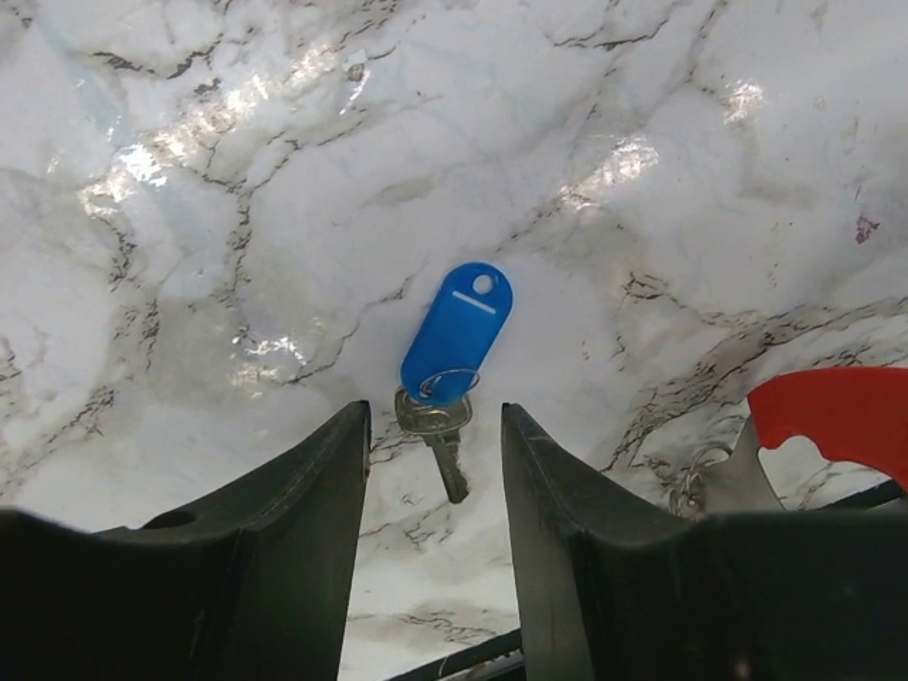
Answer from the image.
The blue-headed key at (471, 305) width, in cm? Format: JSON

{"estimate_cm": 2.2}

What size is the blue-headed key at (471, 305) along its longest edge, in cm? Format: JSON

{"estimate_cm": 4.9}

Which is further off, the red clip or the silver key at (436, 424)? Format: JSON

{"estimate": "silver key"}

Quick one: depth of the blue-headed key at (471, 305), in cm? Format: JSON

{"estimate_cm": 16.6}

